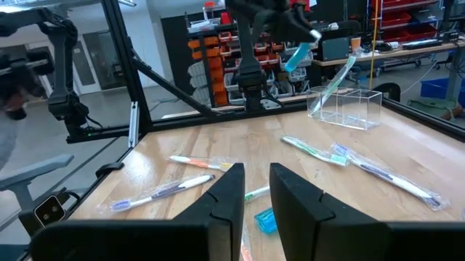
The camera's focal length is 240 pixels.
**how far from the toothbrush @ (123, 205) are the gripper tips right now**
36.5 centimeters.

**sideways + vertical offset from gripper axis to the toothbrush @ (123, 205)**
Left: 19.8 centimeters, then down: 20.1 centimeters.

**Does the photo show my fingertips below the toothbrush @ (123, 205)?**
No.

